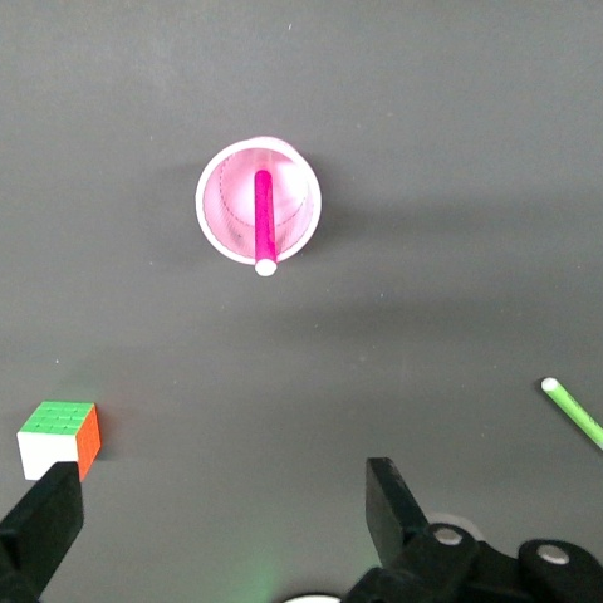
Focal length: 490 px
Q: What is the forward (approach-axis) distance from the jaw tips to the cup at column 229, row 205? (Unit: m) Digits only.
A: 0.276
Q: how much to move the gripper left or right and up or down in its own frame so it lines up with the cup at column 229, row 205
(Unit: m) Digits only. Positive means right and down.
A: [-0.014, -0.128]
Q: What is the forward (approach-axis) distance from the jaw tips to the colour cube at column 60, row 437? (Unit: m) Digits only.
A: 0.312
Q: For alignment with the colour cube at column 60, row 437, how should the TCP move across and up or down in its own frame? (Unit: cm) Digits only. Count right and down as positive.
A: [-18.5, 9.6]
